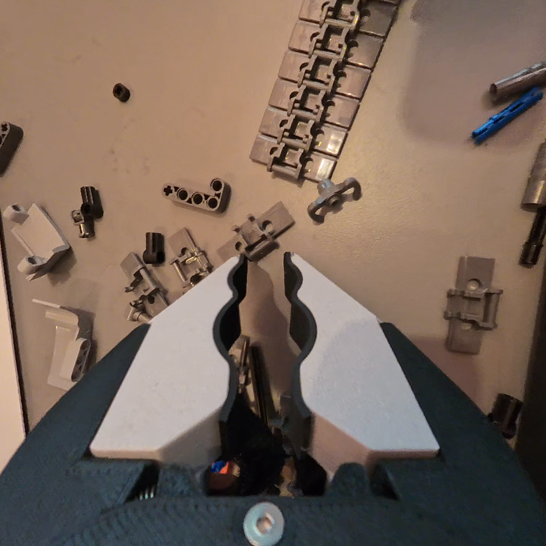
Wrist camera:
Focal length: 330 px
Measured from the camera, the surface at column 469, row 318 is 12.9 centimeters away.
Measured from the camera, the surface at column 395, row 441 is 6.3 centimeters away.
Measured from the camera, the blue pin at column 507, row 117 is 12.8 centimeters away.
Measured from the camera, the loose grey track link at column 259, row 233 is 15.5 centimeters away.
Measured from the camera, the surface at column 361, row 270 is 14.7 centimeters away.
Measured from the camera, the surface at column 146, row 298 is 16.9 centimeters away.
